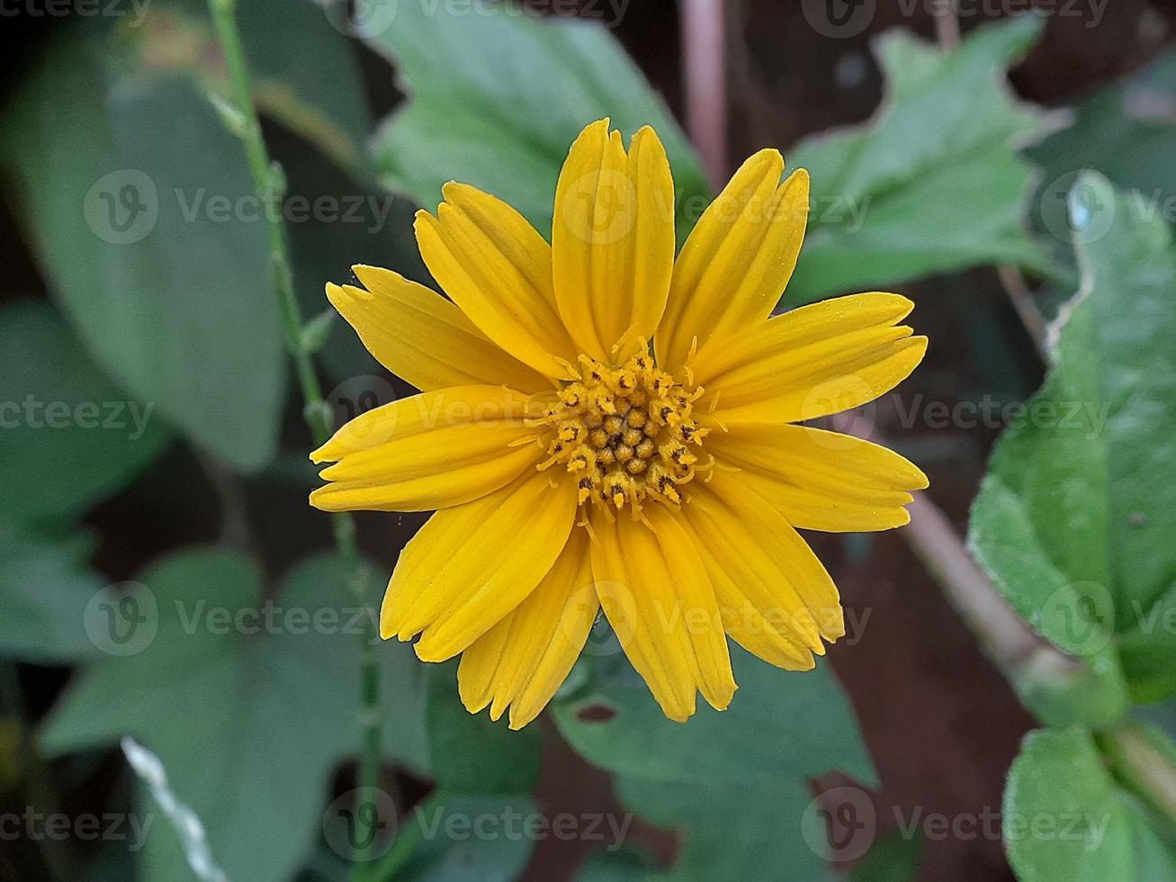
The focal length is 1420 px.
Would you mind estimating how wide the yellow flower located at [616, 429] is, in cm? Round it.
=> The true width of the yellow flower located at [616, 429] is 3 centimetres.
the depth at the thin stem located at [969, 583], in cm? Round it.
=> The thin stem located at [969, 583] lies at roughly 10 centimetres from the camera.
